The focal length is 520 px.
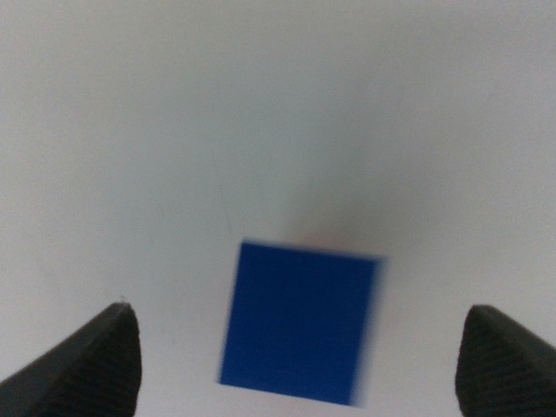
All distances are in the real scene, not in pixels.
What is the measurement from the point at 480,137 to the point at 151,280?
0.710 feet

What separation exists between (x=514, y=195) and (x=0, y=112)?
0.321m

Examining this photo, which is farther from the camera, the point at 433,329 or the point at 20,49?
the point at 20,49

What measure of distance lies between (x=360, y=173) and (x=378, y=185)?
13 mm

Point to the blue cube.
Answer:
[302, 321]

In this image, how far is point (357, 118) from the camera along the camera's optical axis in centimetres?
32.4

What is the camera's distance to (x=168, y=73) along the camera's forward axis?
32.8 centimetres

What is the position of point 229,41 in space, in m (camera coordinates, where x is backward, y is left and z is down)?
(-0.330, 0.030, -0.105)

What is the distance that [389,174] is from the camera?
1.049ft

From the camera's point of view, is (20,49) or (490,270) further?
(20,49)

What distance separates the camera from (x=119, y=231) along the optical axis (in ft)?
1.045

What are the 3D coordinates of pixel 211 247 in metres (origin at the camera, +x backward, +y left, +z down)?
(-0.316, 0.040, 0.024)

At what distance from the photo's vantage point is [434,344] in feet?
1.004

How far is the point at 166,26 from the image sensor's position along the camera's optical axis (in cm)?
33.1

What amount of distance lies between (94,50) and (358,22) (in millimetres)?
168

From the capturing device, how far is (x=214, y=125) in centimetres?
32.5

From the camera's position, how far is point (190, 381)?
0.308 meters
